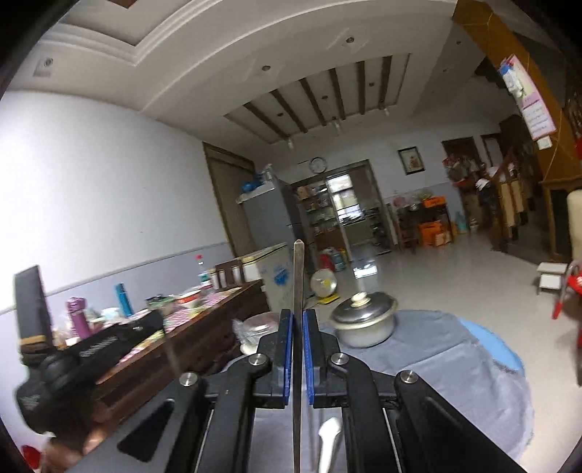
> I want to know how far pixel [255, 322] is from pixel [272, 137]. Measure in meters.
3.9 m
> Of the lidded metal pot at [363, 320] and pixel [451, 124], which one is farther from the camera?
pixel [451, 124]
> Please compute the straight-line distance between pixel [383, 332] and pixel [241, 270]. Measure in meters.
1.2 m
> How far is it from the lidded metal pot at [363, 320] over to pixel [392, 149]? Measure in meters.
4.7 m
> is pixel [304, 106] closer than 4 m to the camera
yes
